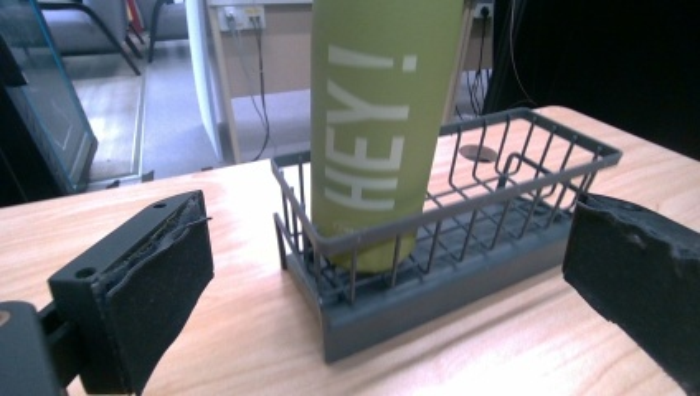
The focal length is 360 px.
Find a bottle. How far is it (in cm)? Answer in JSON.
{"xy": [380, 124], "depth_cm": 16.3}
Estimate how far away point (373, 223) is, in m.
0.19
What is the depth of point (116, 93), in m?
2.45
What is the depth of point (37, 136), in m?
1.11
